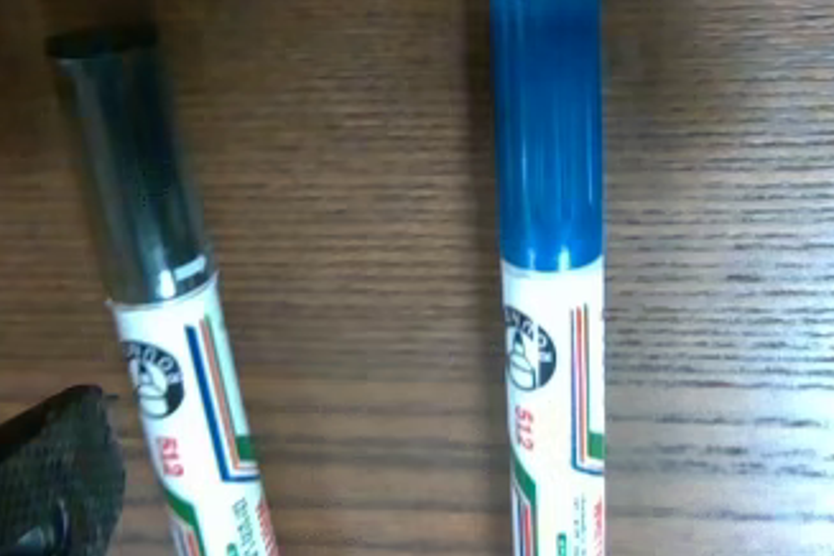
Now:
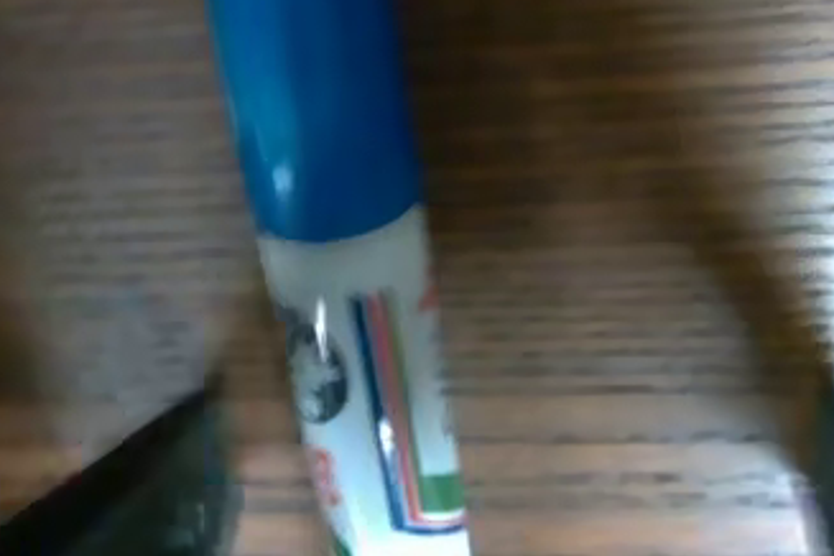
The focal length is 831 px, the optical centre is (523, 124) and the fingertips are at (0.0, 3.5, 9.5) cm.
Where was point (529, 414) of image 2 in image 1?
[647, 400]
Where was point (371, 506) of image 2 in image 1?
[557, 450]
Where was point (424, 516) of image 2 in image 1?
[587, 460]
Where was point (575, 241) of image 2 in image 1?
[690, 278]
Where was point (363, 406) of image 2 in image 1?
[565, 381]
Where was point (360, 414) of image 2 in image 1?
[562, 386]
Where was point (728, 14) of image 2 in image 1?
[801, 138]
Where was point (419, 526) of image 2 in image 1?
[584, 467]
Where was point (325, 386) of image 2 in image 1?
[538, 366]
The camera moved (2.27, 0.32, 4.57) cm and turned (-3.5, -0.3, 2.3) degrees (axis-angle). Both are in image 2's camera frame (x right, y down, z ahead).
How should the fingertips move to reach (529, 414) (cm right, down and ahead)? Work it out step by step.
In image 1: (647, 400)
Lens distortion: small
With the camera's turn undone = (647, 400) rotated by (3.5, 0.3, -2.3) degrees = (659, 340)
Shift in x = 659 - 529 = 130 px
Pixels from centre = 659 - 523 = 136 px
Depth = (focal length * move right - pixels from centre * move ahead) / shift = (831 * 2.27 - 136 * 4.57) / 130 = (1886.37 - 621.52) / 130 = 1264.85 / 130 = 9.7 cm
Right of the camera = (x - centre x) * depth / focal length = (529 - 523) * 9.7 / 831 = 0.1 cm
Down from the camera = (y - centre y) * depth / focal length = (414 - 124) * 9.7 / 831 = 3.4 cm
Offset = (right, down, depth) - fingertips = (0.1, 3.4, 9.7) - (0.0, 3.5, 9.5) = (0.1, -0.1, 0.2) cm
Would the fingertips close on that exact spot? yes
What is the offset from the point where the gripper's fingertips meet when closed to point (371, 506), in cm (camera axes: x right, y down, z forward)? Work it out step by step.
In image 1: (557, 450)
Lens distortion: small
With the camera's turn undone = (557, 450) rotated by (3.5, 0.3, -2.3) degrees = (572, 391)
Shift in x = 572 - 371 = 201 px
Pixels from centre = 572 - 523 = 49 px
Depth = (focal length * move right - pixels from centre * move ahead) / shift = (831 * 2.27 - 49 * 4.57) / 201 = (1886.37 - 223.93) / 201 = 1662.44 / 201 = 8.3 cm
Right of the camera = (x - centre x) * depth / focal length = (371 - 523) * 8.3 / 831 = -1.5 cm
Down from the camera = (y - centre y) * depth / focal length = (506 - 124) * 8.3 / 831 = 3.8 cm
Offset = (right, down, depth) - fingertips = (-1.5, 3.8, 8.3) - (0.0, 3.5, 9.5) = (-1.5, 0.3, -1.2) cm
Would the fingertips close on that exact spot? yes
